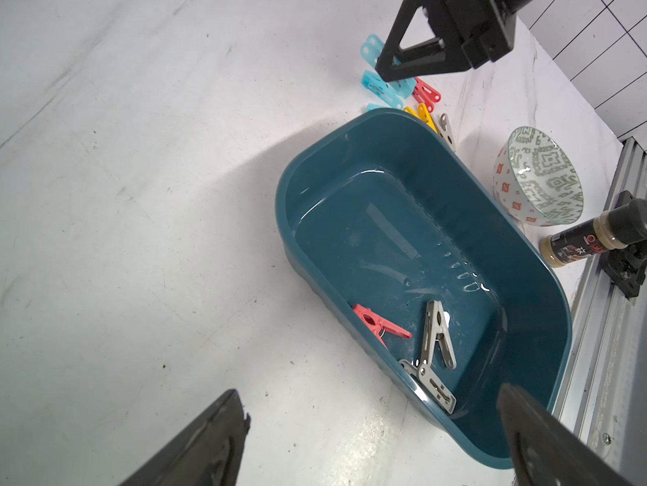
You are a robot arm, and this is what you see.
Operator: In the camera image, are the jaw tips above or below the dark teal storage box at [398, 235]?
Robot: The jaw tips appear below the dark teal storage box at [398, 235] in the camera image.
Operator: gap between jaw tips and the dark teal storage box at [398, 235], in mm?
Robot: About 181 millimetres straight-line.
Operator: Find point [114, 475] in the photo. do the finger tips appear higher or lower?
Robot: The finger tips are higher in the photo.
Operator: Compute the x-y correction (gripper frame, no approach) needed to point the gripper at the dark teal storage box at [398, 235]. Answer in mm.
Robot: It's 36 millimetres to the right and 25 millimetres down.
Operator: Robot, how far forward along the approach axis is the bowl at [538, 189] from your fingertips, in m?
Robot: 0.292 metres along the approach axis.
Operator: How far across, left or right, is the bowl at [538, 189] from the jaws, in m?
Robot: Estimate: 0.236 metres to the right.
